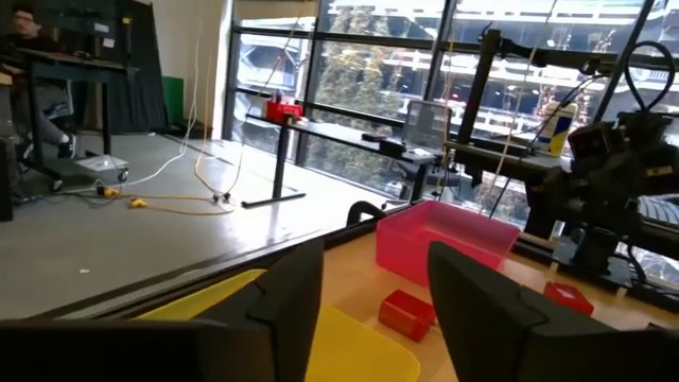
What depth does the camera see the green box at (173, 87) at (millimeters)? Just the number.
4556
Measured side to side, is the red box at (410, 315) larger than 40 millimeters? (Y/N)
Y
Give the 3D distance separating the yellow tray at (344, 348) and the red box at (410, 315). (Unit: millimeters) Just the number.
116
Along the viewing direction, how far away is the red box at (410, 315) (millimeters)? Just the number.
394
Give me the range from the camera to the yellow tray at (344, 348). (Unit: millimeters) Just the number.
307
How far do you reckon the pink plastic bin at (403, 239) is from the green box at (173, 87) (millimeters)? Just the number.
4913
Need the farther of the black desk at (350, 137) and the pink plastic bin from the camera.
black desk
